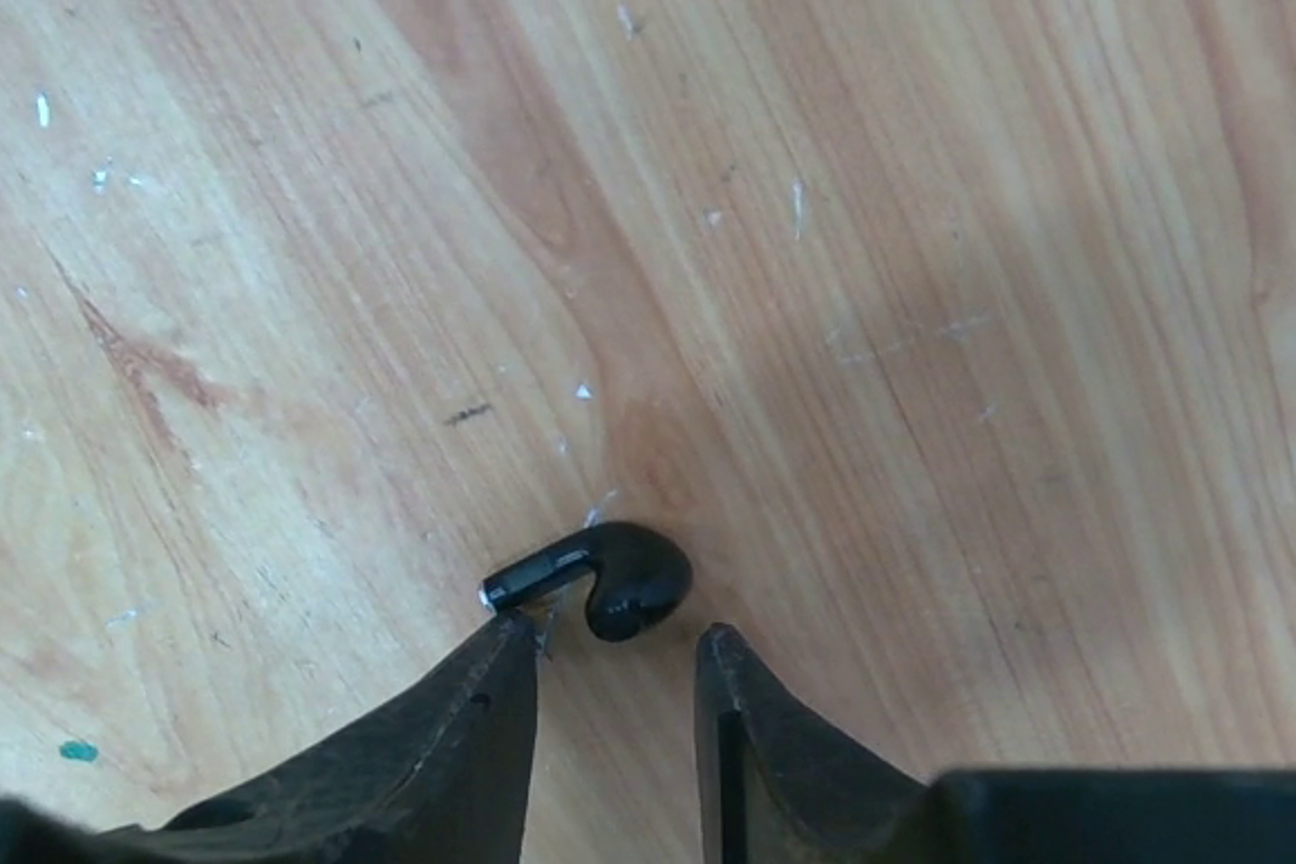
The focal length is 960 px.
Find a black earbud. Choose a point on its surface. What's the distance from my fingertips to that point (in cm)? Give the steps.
Where the fingertips would meet: at (611, 639), depth ≈ 14.9 cm
Black earbud: at (636, 562), depth ≈ 14.5 cm
Ahead = object depth - fingertip depth = 14.5 - 14.9 = -0.4 cm
Right of the fingertips ≈ 0.4 cm
Down from the fingertips ≈ -1.2 cm
Straight-line distance = sqrt(ahead^2 + right^2 + down^2) = sqrt((-0.4)^2 + 0.4^2 + (-1.2)^2) = 1.3 cm
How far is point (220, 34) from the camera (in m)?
0.128
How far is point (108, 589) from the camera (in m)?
0.150
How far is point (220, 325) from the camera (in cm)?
13.8
